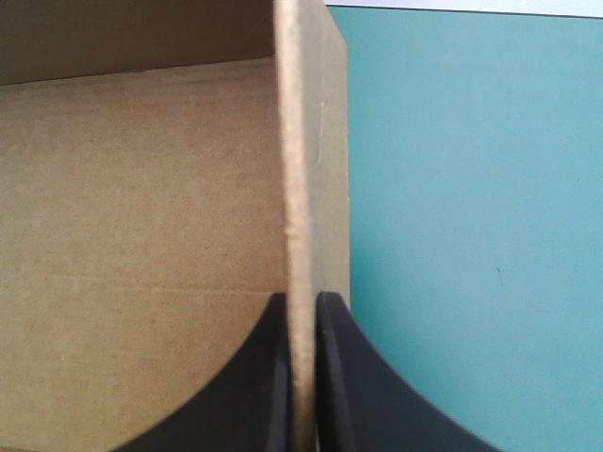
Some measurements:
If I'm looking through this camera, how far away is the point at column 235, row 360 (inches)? 3.4 in
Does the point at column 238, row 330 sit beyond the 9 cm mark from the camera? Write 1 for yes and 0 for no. 1
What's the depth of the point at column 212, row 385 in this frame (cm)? 7.7 cm
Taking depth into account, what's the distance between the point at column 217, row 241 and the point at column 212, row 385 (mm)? 114 mm
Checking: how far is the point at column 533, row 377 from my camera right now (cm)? 30.5 cm
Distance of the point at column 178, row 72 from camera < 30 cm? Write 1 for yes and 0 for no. 1
